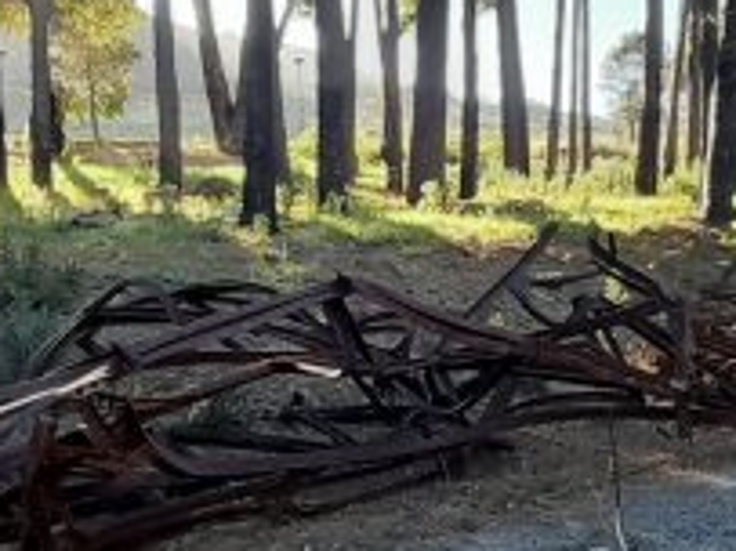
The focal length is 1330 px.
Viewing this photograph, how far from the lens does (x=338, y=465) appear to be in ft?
13.3

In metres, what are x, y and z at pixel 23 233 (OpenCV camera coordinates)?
(-3.48, -0.42, 13.10)

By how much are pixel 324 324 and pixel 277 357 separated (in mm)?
305

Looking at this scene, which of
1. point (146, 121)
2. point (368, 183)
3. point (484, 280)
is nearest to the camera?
point (484, 280)

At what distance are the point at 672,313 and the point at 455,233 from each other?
33.5ft

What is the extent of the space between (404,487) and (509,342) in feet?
1.86

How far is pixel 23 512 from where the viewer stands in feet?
10.5

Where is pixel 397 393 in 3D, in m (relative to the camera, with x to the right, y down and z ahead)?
(0.09, 0.40, 4.60)

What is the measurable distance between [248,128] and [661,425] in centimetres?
1078

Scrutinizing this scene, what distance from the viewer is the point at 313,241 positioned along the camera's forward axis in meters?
14.0

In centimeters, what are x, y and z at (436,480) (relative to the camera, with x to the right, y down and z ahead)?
(21, 66, 441)

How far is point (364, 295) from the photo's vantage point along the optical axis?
4.04 m

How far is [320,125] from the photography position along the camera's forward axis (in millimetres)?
17683

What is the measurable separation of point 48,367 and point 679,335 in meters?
2.21

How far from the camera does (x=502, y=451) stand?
4.67m

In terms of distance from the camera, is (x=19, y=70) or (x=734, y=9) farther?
(x=19, y=70)

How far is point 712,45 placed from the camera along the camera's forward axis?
23.4m

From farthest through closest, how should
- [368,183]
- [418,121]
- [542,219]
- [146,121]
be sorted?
[146,121] > [368,183] > [418,121] > [542,219]

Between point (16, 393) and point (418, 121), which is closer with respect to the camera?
point (16, 393)

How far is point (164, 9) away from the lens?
82.0ft

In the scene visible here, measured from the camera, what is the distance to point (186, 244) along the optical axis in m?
13.3

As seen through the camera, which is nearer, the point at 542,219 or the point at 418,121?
the point at 542,219

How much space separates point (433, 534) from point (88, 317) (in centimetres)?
139
